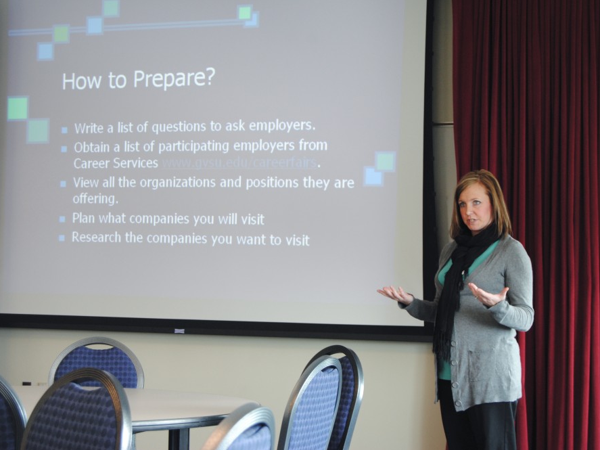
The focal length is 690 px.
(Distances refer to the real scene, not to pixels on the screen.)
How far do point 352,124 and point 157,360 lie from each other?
184 centimetres

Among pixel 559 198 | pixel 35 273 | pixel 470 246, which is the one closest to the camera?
pixel 470 246

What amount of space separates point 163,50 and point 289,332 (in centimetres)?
190

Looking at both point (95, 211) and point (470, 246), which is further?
point (95, 211)

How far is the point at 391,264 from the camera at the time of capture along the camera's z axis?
12.7 ft

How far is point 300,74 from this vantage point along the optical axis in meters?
4.06

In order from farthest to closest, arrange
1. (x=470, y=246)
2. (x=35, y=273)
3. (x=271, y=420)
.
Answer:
1. (x=35, y=273)
2. (x=470, y=246)
3. (x=271, y=420)

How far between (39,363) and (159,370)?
0.80 metres

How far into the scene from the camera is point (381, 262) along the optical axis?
12.7 ft

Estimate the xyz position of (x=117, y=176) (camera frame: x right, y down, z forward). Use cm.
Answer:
(-114, -30, 427)

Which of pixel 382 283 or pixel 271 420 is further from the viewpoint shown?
pixel 382 283

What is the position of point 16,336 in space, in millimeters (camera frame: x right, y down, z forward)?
(-1808, 712, 4351)

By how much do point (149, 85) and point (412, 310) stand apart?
2.25 metres

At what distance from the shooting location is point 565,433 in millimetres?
3509

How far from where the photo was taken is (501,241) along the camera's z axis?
111 inches

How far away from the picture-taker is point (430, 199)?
3840 mm

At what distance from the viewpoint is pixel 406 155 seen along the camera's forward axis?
3887 millimetres

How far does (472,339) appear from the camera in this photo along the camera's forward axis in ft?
8.94

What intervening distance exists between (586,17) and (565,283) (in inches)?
55.4

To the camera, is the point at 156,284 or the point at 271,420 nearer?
the point at 271,420

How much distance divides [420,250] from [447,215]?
0.85 ft

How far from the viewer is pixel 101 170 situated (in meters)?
4.28

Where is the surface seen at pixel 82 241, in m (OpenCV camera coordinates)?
(-1.36, 0.11, 4.27)
